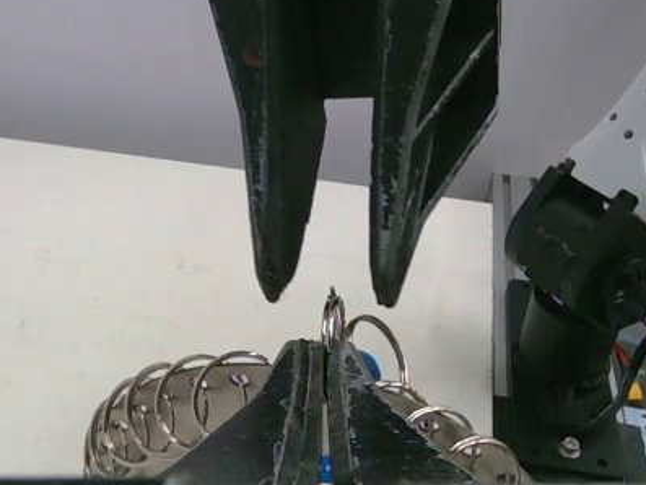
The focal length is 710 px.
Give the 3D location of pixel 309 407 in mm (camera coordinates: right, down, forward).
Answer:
(-2, 25, 104)

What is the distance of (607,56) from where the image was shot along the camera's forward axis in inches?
27.42

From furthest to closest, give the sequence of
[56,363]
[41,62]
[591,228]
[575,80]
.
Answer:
[41,62] → [575,80] → [56,363] → [591,228]

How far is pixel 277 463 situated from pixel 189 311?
1.557ft

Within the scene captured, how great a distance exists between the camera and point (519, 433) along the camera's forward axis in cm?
45.7

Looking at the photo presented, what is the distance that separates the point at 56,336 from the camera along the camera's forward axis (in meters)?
0.514

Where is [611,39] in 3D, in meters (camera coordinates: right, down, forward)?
(0.279, -0.196, 0.686)

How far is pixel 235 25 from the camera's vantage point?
6.56 inches

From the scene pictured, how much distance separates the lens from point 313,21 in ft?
0.639

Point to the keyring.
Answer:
[171,410]

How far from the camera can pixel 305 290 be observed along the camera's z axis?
0.575m

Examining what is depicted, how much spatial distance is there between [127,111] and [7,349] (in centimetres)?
38.8

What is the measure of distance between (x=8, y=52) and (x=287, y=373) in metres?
0.806

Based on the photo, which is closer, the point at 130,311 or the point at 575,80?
the point at 130,311

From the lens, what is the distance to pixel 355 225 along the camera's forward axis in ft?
2.189

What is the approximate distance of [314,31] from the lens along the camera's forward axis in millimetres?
197

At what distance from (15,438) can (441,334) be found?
1.009 feet

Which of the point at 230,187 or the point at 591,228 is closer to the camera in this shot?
the point at 591,228
